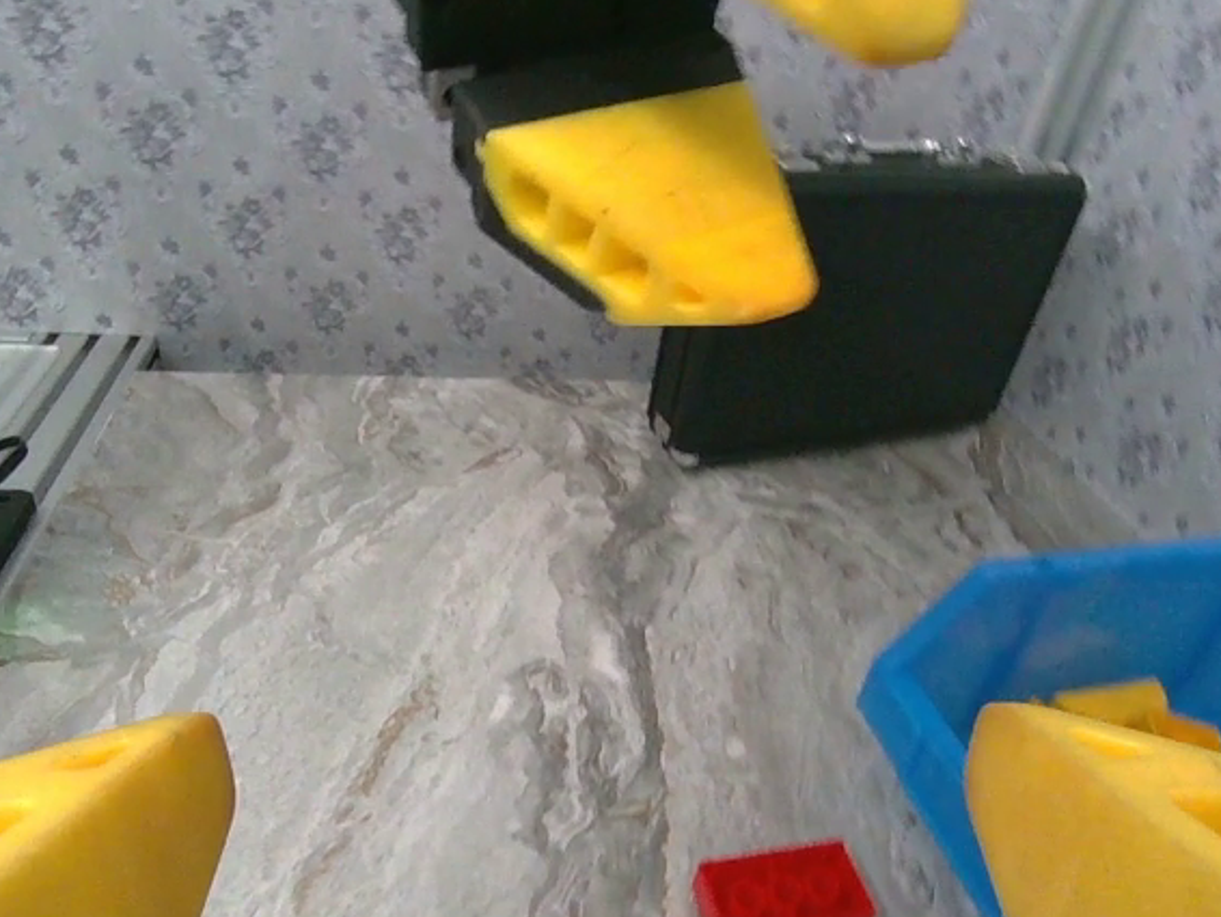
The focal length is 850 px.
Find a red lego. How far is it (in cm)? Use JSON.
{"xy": [797, 896], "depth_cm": 32.7}
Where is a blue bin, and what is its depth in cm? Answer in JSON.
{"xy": [1181, 613], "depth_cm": 42.0}
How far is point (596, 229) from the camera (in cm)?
14.8
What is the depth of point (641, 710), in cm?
42.2
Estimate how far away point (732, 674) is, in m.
0.450
